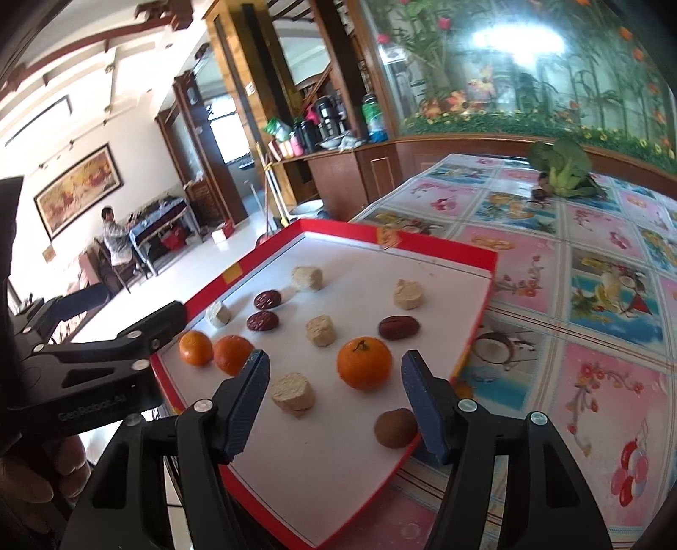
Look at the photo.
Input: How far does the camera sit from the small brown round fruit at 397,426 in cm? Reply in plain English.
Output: About 11.5 centimeters.
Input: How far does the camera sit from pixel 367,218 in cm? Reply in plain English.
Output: About 36.1 centimeters.
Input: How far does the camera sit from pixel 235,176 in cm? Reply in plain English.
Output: About 374.1 centimeters.
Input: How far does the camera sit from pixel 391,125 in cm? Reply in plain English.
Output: About 121.8 centimeters.
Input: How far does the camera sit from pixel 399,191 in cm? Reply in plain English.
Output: About 42.2 centimeters.
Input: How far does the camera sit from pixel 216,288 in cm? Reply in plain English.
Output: About 27.2 centimeters.
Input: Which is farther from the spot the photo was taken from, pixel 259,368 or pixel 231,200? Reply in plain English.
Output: It would be pixel 231,200.
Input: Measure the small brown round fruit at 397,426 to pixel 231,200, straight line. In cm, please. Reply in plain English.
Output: Best guess: 364.4 centimeters.
